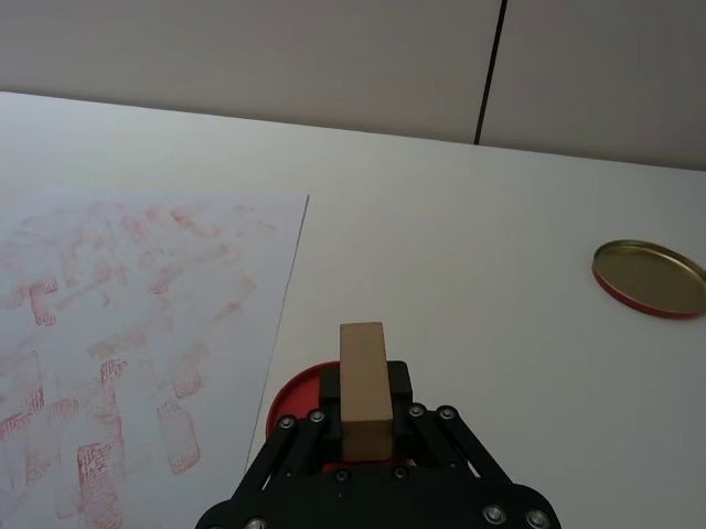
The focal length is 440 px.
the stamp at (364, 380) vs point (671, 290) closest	the stamp at (364, 380)
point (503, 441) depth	18.8 centimetres
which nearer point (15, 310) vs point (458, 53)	point (15, 310)
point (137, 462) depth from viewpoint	17.5 centimetres
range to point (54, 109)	44.7 centimetres
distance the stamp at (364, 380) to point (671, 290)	22.2 centimetres
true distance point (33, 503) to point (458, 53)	42.0 centimetres
